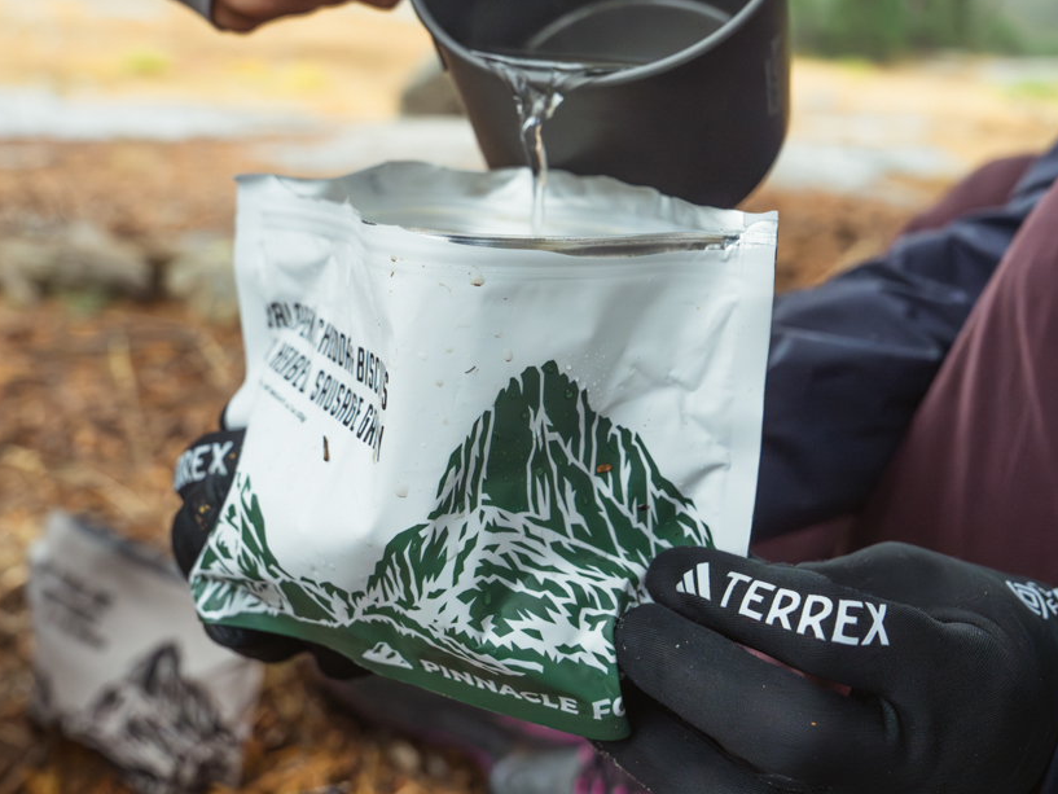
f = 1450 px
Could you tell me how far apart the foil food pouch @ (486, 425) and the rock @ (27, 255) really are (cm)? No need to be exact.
120 cm
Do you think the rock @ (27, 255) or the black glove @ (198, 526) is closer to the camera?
The black glove
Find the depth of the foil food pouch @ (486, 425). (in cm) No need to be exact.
40 cm
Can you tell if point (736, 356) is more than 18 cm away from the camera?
Yes
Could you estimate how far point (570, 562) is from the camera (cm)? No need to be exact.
42 cm
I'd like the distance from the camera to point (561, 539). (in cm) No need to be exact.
42 cm
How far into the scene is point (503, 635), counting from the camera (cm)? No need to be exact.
41 cm
